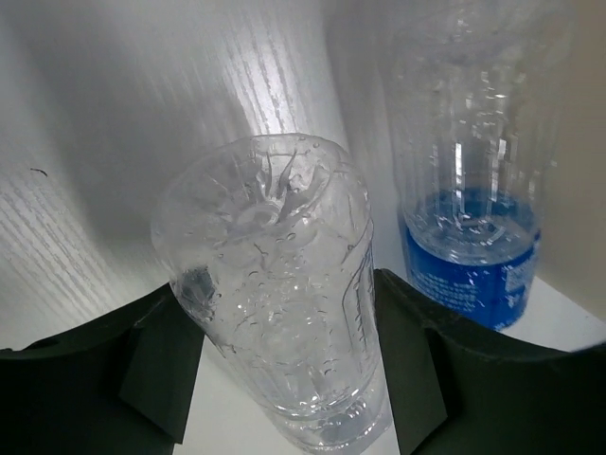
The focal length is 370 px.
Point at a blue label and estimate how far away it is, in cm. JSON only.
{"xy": [489, 294], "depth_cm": 17.5}
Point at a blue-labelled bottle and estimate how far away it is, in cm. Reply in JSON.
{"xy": [474, 70], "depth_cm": 18.2}
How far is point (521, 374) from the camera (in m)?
0.047
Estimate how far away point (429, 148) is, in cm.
19.3
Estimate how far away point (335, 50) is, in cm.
14.5
